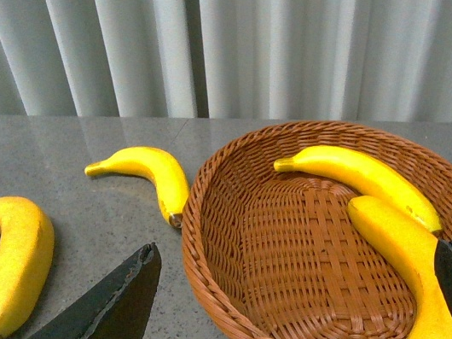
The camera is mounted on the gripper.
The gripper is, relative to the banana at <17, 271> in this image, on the right.
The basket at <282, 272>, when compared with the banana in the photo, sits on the right.
